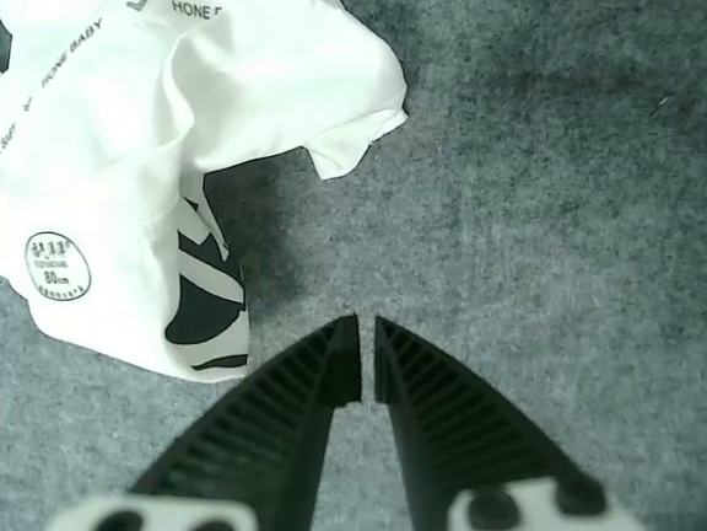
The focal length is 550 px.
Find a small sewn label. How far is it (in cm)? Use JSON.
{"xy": [58, 269], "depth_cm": 16.5}
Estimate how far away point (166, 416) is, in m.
0.253
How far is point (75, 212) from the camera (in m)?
0.159
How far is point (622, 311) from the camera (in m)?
0.220
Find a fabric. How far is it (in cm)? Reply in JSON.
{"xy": [198, 58], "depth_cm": 16.4}
